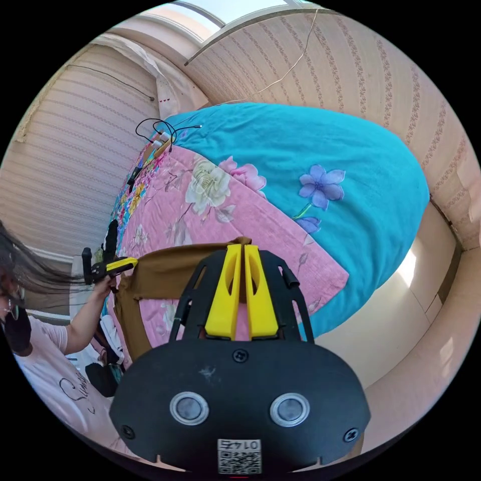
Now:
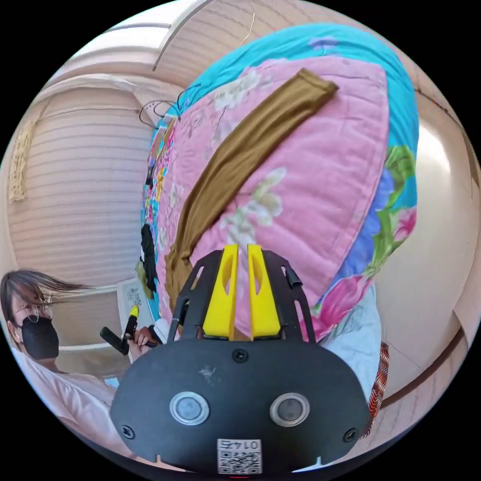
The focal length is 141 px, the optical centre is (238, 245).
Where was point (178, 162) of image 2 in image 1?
[151, 206]
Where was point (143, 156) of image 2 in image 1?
[138, 145]
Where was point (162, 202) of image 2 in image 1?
[132, 222]
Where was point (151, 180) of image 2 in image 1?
[132, 182]
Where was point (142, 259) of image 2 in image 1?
[103, 248]
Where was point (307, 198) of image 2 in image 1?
hidden
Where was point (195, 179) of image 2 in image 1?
[155, 242]
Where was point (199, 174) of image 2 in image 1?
[159, 241]
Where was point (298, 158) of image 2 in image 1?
hidden
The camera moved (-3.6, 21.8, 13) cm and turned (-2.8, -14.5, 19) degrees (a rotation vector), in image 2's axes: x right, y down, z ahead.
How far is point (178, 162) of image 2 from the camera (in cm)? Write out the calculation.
In image 1: (151, 206)
Lens distortion: too large to triangulate
Depth by eye ≈ 42.9 cm
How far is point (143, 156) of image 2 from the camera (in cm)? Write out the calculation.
In image 1: (138, 145)
Lens distortion: too large to triangulate
Depth by eye ≈ 116.4 cm
